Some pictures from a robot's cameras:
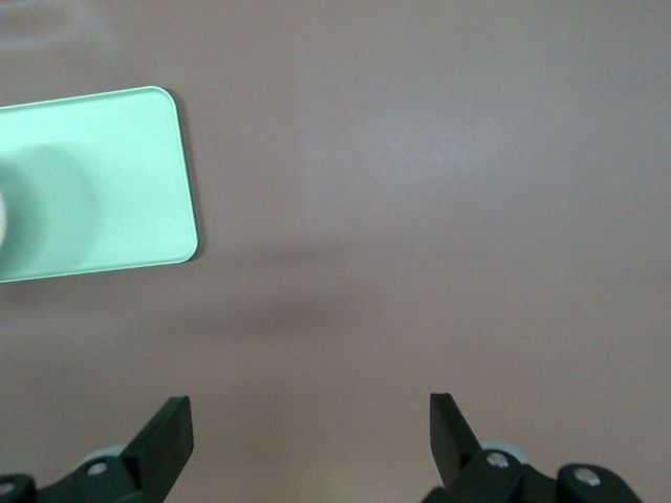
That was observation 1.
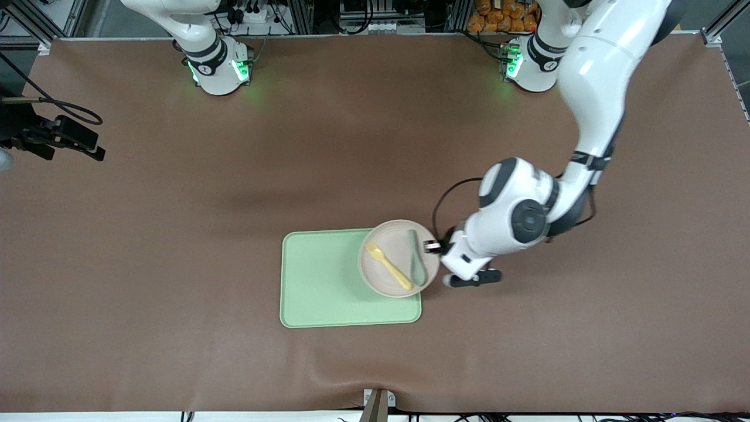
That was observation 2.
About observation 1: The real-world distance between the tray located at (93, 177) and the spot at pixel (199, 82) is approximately 9 in.
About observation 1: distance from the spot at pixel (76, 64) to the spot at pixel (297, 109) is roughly 13 in
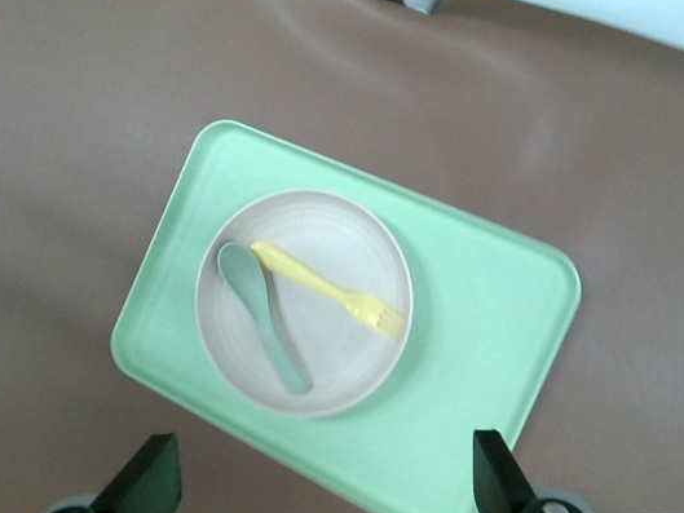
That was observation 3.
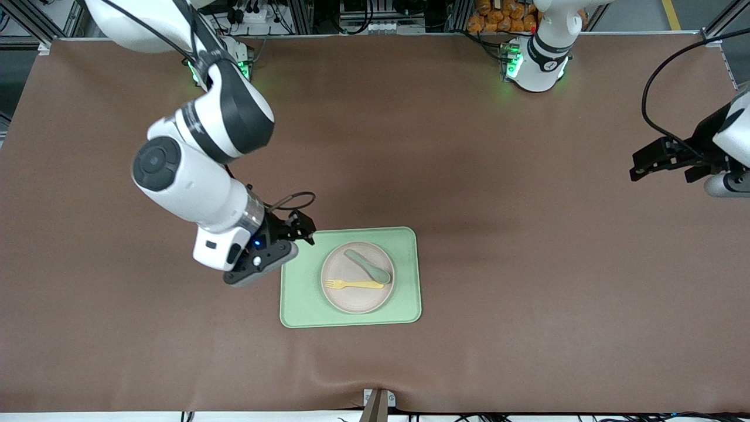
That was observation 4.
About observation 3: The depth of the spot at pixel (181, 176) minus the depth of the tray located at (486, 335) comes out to 3 in.
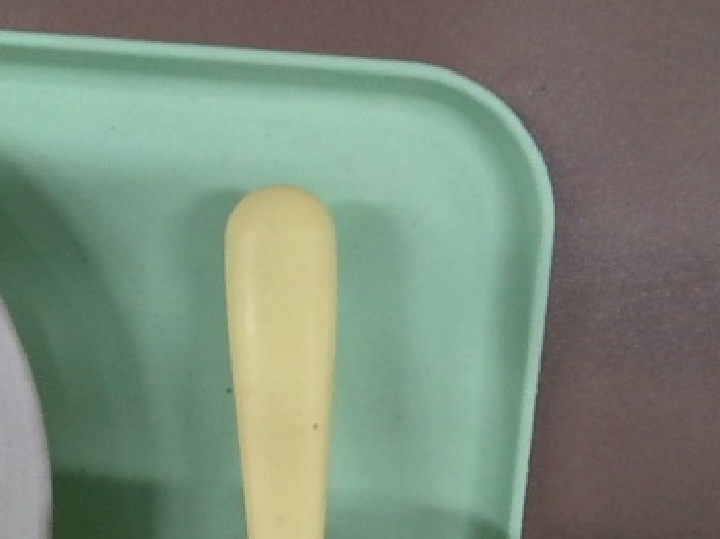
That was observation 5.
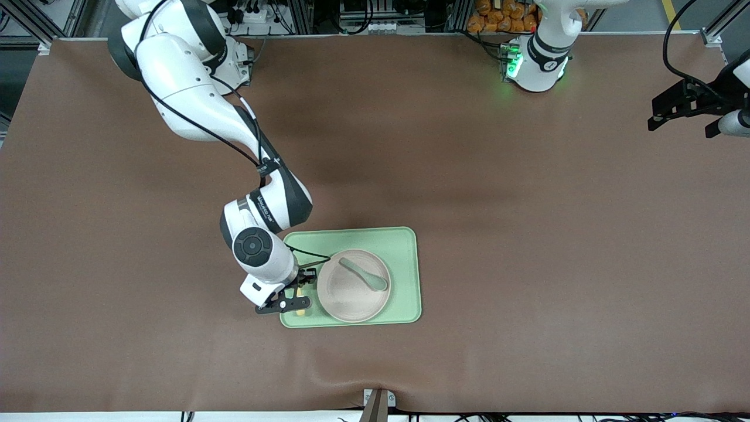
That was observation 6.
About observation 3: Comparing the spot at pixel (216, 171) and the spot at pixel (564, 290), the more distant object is the spot at pixel (216, 171).
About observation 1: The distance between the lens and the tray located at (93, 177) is 25 in.
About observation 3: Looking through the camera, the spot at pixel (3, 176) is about 22 in away.
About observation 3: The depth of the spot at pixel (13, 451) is 20 in.
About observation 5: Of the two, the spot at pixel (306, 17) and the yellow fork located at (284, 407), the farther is the spot at pixel (306, 17).
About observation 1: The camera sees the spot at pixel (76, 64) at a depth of 24 in.
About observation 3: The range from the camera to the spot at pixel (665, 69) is 16 in.
